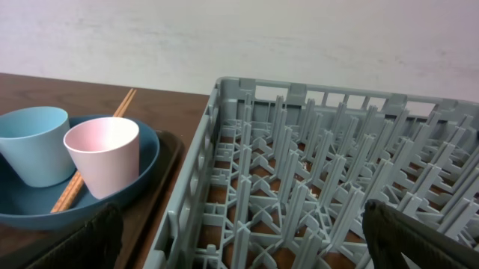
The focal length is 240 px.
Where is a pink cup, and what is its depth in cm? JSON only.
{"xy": [102, 141], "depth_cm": 30.4}
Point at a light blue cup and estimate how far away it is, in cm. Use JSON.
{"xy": [34, 126], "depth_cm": 30.3}
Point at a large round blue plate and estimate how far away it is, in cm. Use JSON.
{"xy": [27, 202], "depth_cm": 28.6}
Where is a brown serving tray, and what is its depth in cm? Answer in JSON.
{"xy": [17, 238], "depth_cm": 25.1}
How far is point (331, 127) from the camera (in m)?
0.429
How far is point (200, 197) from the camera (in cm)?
26.7
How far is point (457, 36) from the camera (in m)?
0.491
